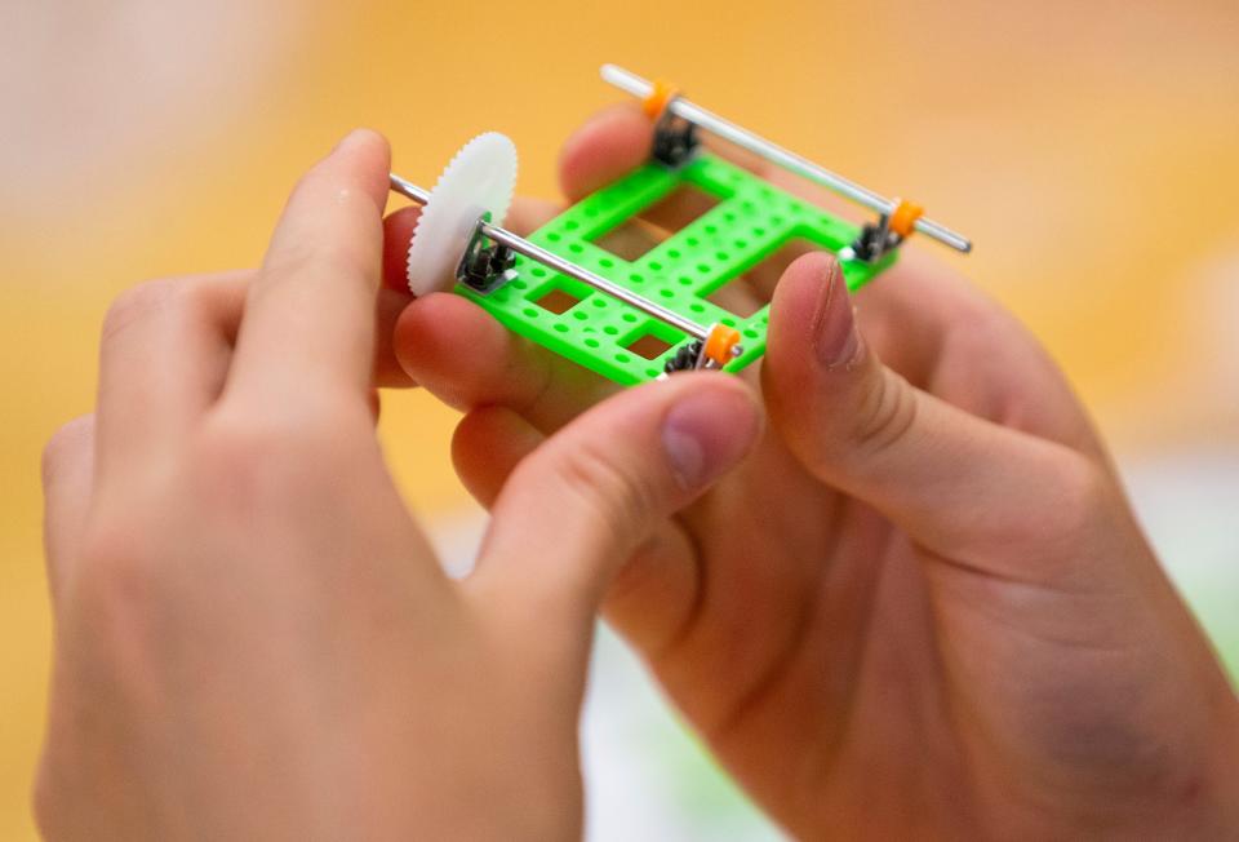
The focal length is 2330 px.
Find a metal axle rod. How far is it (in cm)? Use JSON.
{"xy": [780, 155], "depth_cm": 42.4}
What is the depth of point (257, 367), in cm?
31.9
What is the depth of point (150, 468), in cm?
31.7
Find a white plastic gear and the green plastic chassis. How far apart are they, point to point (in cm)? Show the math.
White plastic gear: pixel (461, 209), depth ≈ 36.9 cm
Green plastic chassis: pixel (661, 266), depth ≈ 39.4 cm
Difference across the image ≈ 3.3 cm
Depth difference = 39.4 - 36.9 = 2.5 cm
Straight-line distance = sqrt(difference across the image^2 + depth difference^2) = sqrt(3.3^2 + 2.5^2) = 4.1 cm
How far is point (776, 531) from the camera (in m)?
0.45
